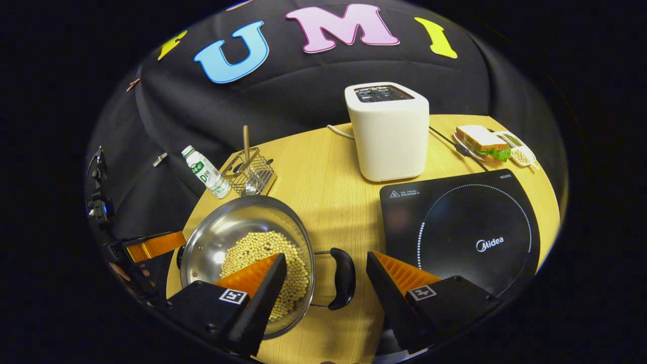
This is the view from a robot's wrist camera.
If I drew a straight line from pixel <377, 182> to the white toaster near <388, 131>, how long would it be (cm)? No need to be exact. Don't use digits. twelve centimetres
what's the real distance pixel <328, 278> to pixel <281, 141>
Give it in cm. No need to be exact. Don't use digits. fifty-four centimetres
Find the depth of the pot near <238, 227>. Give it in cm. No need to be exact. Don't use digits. twenty-eight centimetres
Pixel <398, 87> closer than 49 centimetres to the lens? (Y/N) Y
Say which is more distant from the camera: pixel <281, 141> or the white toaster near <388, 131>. pixel <281, 141>
